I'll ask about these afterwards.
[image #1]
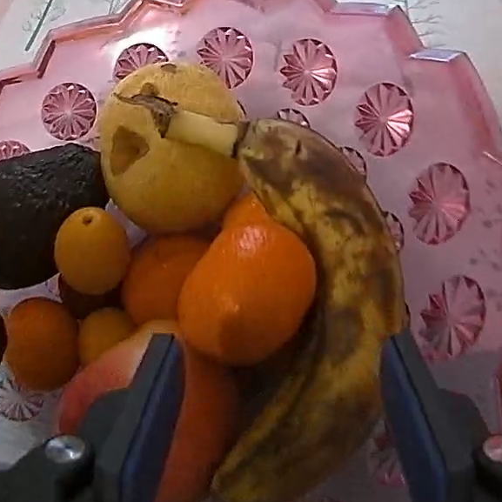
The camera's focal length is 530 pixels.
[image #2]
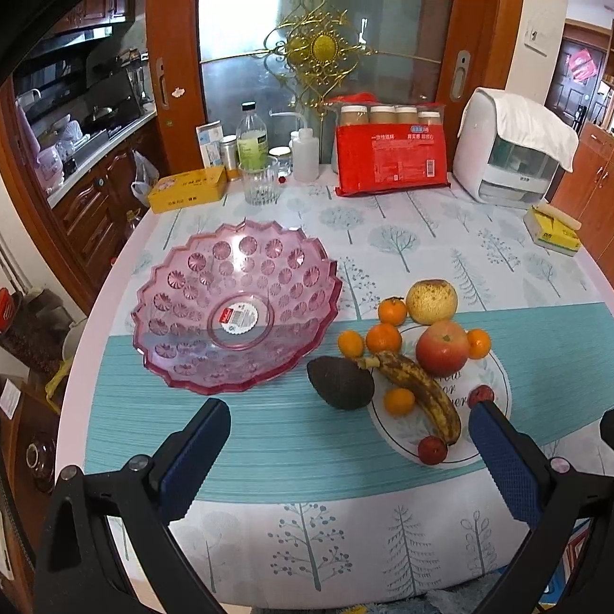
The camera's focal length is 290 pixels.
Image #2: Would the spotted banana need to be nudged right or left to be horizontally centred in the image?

Left.

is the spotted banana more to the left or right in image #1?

Right.

